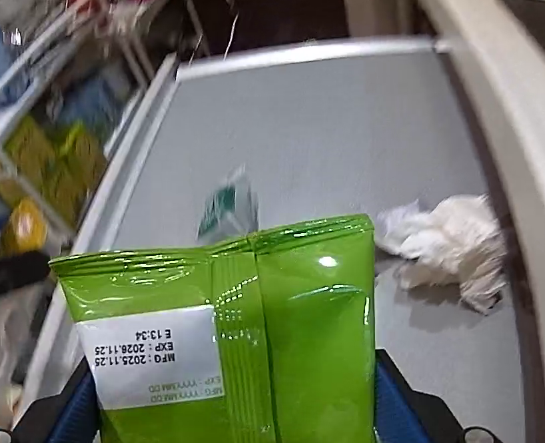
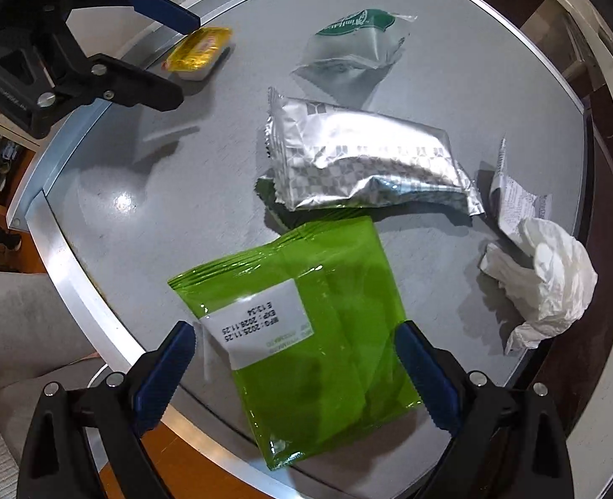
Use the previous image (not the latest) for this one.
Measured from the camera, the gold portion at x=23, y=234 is 18.4 centimeters away.
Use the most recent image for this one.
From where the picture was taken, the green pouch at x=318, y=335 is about 10.0 centimeters away.
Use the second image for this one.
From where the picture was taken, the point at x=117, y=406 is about 4.8 centimeters away.
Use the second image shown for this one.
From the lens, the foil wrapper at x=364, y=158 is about 10.4 centimeters away.
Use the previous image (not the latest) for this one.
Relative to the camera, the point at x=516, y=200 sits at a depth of 20.4 centimeters.
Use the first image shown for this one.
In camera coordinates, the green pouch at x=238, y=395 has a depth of 9.6 centimeters.
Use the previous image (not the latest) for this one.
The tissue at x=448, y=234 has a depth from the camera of 24.3 centimeters.
